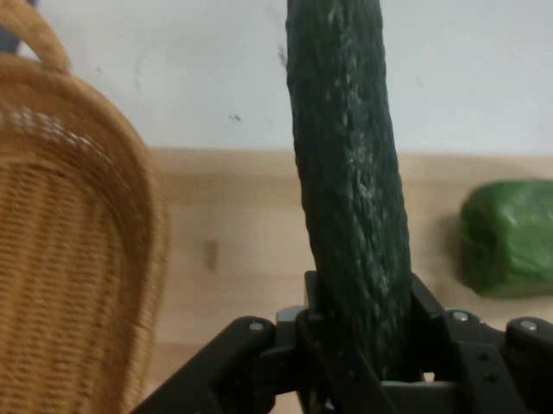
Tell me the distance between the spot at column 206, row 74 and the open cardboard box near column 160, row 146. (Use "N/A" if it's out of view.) N/A
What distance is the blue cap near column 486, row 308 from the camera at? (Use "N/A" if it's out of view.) N/A
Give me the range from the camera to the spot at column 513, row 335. approx. 13.7 centimeters
